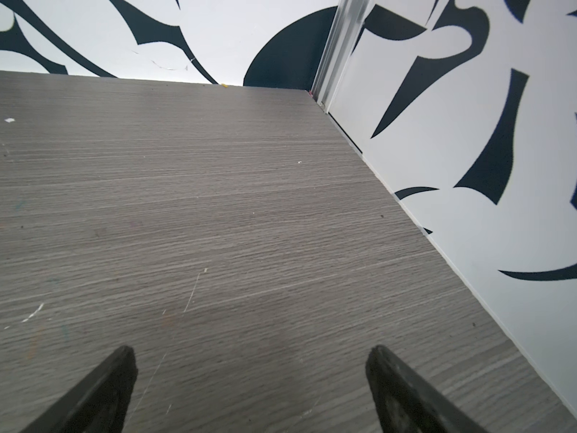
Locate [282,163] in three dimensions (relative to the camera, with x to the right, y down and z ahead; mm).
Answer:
(-10, -60, 296)

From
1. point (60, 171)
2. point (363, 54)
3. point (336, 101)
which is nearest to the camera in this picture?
point (60, 171)

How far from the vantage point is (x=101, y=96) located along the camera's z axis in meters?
0.28

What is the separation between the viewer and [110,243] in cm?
16.7

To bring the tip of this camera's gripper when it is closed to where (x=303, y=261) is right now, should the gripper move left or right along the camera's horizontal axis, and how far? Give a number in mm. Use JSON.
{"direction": "right", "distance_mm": 26}

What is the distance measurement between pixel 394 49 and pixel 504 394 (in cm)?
37.7

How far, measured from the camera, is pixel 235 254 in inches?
7.67

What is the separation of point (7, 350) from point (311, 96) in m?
0.46

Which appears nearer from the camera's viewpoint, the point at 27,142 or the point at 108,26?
the point at 27,142

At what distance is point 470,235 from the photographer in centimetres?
30.6

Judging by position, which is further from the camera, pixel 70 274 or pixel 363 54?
pixel 363 54

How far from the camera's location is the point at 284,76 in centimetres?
44.8

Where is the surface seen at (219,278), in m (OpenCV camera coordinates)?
(-0.053, 0.044, 0.177)

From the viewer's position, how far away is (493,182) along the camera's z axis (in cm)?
28.3

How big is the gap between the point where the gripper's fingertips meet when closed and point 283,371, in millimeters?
74

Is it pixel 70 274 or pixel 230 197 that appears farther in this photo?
pixel 230 197

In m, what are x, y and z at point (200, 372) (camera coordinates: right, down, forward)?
(-0.053, 0.087, 0.137)

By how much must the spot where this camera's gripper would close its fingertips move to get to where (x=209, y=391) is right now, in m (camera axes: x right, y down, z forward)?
(-0.031, 0.043, 0.041)

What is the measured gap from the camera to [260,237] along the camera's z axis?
0.21 metres

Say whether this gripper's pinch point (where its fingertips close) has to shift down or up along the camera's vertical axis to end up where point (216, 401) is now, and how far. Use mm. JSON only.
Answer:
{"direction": "down", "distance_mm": 46}

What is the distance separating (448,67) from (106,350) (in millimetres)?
411

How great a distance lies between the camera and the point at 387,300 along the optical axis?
0.21 m

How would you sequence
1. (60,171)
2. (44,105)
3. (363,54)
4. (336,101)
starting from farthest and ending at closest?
1. (336,101)
2. (363,54)
3. (44,105)
4. (60,171)

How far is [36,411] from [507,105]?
417 millimetres

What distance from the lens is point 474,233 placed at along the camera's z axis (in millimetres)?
302

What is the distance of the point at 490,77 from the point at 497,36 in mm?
33

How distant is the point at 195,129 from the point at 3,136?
185 mm
